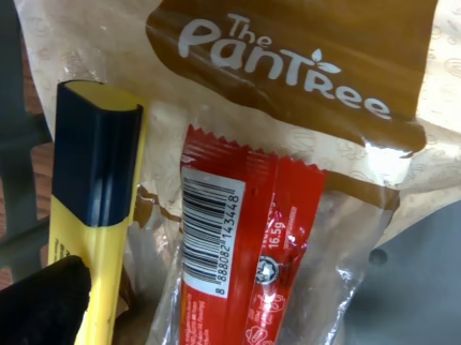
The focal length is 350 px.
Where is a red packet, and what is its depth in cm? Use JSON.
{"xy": [252, 191], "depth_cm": 8.0}
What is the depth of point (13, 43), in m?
0.095
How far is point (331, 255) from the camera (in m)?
0.090
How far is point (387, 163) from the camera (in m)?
0.077
